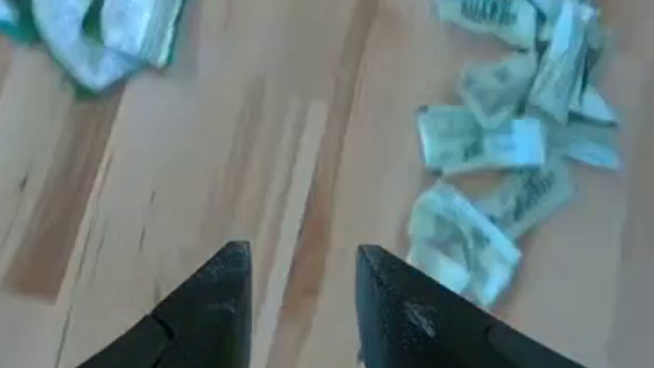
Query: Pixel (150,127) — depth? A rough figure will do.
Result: 23 cm
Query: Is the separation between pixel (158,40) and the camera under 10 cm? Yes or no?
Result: no
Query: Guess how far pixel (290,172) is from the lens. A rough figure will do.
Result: 25 cm
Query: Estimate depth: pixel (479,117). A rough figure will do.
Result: 29 cm
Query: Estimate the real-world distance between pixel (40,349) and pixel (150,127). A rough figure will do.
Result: 9 cm
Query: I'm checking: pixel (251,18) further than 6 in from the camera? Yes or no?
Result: yes
